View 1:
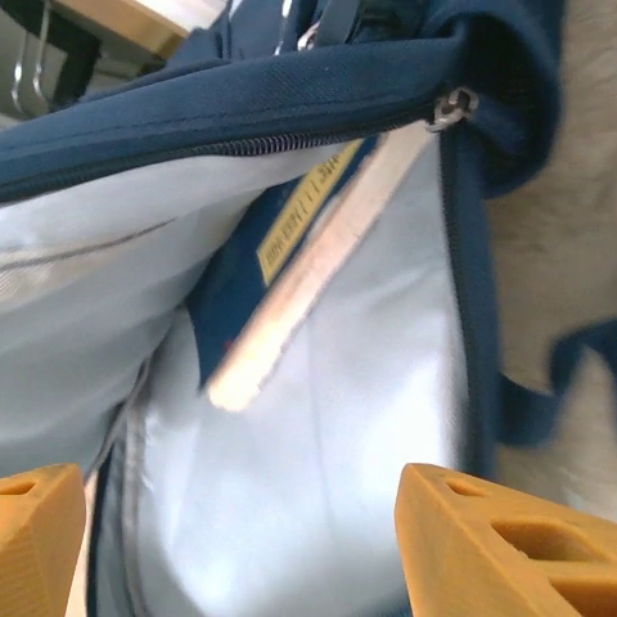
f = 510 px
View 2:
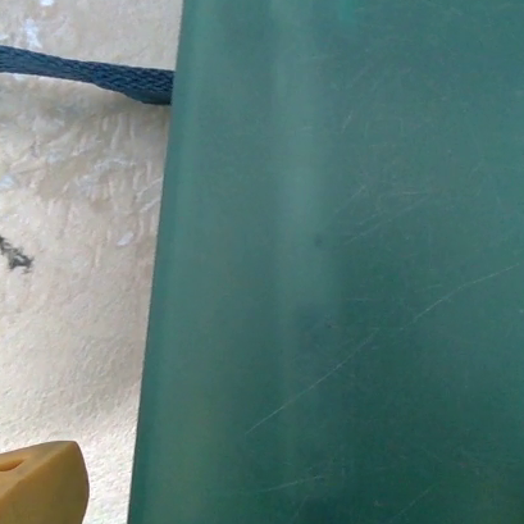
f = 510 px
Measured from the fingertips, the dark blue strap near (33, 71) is 4 inches away.
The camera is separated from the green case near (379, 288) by 3 inches.
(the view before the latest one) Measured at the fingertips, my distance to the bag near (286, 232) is 6 inches.
